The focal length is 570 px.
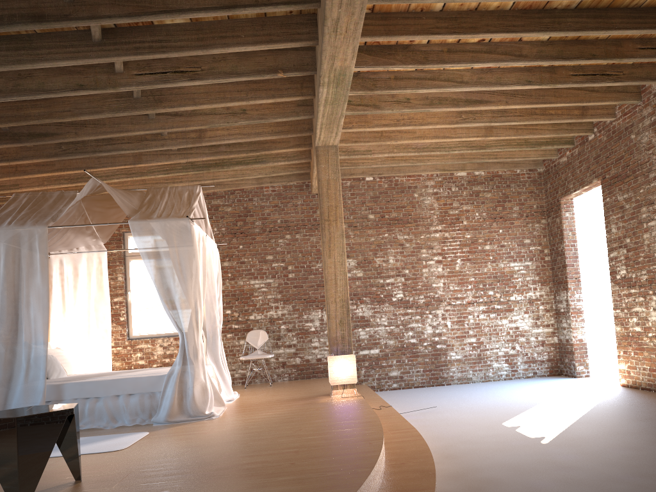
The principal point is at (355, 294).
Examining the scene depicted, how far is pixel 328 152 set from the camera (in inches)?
279

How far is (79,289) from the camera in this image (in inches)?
300

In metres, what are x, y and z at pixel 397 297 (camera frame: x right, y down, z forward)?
(0.71, 0.05, 9.73)

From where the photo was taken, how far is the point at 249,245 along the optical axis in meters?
9.54

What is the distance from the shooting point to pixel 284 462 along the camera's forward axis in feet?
11.9

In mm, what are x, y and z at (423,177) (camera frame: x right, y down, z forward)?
(1175, -2061, 9891)

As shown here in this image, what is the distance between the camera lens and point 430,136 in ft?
26.5

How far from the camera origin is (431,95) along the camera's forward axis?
6888 mm

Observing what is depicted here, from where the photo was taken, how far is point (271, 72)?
5522mm

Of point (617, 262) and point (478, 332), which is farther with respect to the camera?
point (478, 332)

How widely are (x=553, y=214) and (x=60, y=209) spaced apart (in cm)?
757

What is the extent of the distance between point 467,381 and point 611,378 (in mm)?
4085

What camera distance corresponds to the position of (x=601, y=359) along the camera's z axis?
1647 centimetres

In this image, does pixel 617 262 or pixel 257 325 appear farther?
pixel 257 325

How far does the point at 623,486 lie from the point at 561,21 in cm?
409

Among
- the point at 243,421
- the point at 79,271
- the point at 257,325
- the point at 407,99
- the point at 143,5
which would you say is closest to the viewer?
the point at 143,5

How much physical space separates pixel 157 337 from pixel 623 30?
7778 millimetres

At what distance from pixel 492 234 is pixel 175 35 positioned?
258 inches

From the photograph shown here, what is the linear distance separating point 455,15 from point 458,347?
19.2 ft

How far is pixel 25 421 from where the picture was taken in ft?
10.2

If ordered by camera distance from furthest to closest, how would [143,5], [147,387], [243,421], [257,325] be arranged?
1. [257,325]
2. [147,387]
3. [243,421]
4. [143,5]

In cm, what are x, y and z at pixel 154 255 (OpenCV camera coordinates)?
(-213, -41, 597)

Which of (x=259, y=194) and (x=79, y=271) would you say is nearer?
(x=79, y=271)
